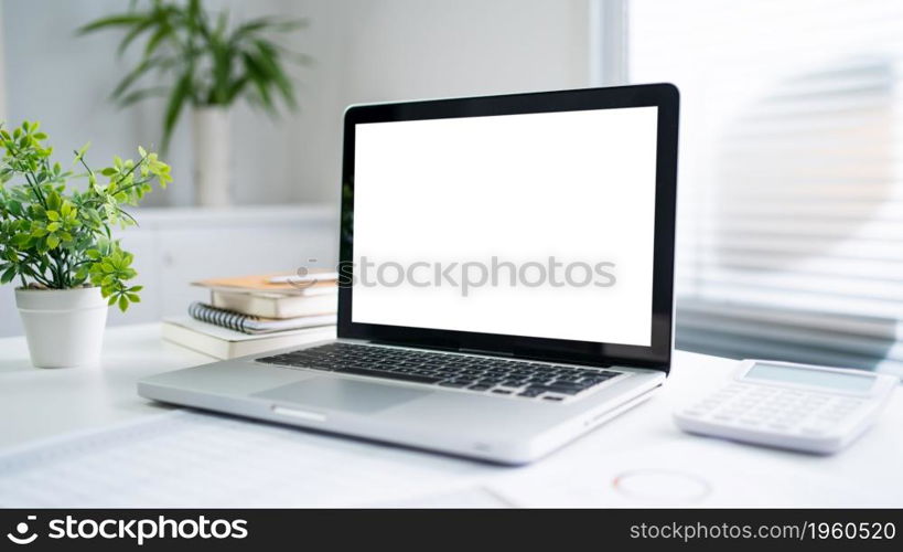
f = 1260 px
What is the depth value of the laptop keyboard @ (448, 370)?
about 98.0 centimeters
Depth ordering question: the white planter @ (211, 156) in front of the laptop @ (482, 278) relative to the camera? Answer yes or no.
no
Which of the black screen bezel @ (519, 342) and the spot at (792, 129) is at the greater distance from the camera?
the spot at (792, 129)
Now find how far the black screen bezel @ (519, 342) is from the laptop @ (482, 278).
about 6.6 centimeters
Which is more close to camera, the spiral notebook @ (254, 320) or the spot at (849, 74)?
the spiral notebook @ (254, 320)
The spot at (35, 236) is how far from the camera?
about 106.1 centimeters
